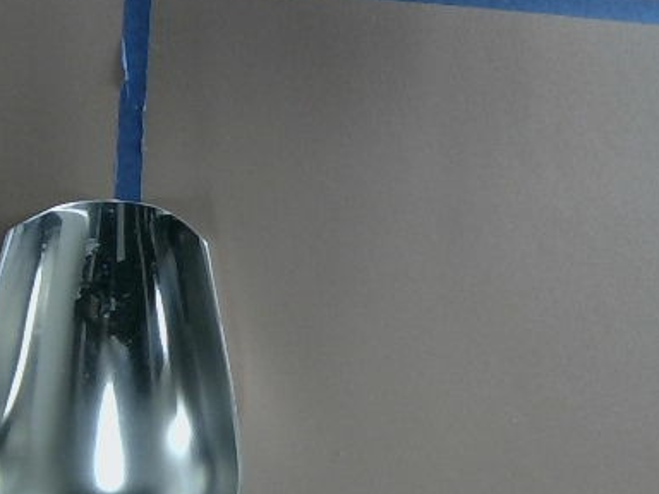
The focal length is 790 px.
### Now determine: pixel (x=546, y=254) or pixel (x=59, y=307), which is farther from the camera?
pixel (x=546, y=254)

### Work out how far the steel scoop seen at (x=98, y=398) is from the camera's viewpoint.
11.0 inches

### Say the depth of pixel (x=531, y=107).
12.6 inches

